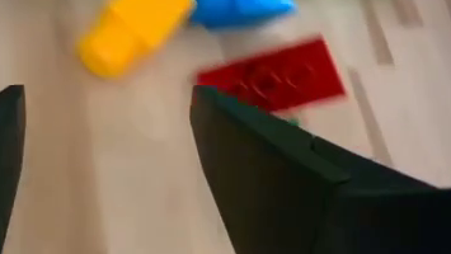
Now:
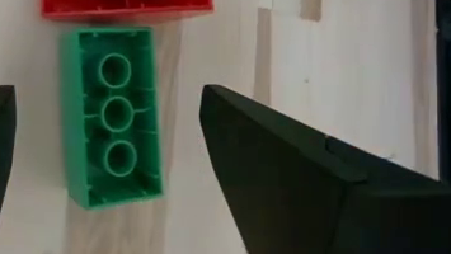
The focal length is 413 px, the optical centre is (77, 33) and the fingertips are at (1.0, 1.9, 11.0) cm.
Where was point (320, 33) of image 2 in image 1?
[397, 74]
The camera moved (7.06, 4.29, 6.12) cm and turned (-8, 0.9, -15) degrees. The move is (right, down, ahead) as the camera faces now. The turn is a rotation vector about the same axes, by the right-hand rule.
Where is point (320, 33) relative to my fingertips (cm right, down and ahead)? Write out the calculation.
Match in image 1: (397, 74)
Lens distortion: small
Corrected for the turn = (397, 74) rotated by (8, -0.9, 15) degrees = (368, 95)
Shift in y = 95 - 33 = 62 px
Pixels from centre = 95 - 33 = 62 px
Depth = (focal length * move down - pixels from centre * move ahead) / shift = (413 * 4.29 - 62 * 6.12) / 62 = (1771.77 - 379.44) / 62 = 1392.33 / 62 = 22.5 cm
Right of the camera = (x - centre x) * depth / focal length = (320 - 77) * 22.5 / 413 = 13.2 cm
Down from the camera = (y - centre y) * depth / focal length = (33 - 33) * 22.5 / 413 = 0.0 cm
Offset = (right, down, depth) - fingertips = (13.2, 0.0, 22.5) - (1.0, 1.9, 11.0) = (12.2, -1.9, 11.5) cm
Would the fingertips close on that exact spot? no
